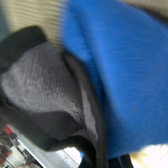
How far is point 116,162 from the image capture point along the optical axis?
0.221 feet

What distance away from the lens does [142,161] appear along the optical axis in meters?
0.099

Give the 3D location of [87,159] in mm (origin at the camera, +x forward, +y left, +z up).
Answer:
(66, -3, -49)

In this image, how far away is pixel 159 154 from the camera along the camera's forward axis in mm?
83

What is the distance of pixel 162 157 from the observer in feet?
0.268

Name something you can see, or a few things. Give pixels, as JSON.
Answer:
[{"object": "cloth", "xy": [142, 72]}]

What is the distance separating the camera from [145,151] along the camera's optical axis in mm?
90

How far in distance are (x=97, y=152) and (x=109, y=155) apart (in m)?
0.012

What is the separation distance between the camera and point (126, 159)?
6.9cm

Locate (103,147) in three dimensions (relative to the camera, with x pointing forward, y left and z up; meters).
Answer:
(0.066, -0.014, -0.042)

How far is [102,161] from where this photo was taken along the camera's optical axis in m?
0.061

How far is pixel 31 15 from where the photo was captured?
95mm
